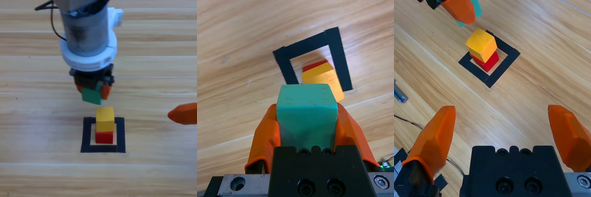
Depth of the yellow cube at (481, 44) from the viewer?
0.285 m.
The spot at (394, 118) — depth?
Depth: 0.380 m.
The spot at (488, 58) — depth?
Looks like 0.312 m.
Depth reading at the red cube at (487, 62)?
It's about 0.324 m away.
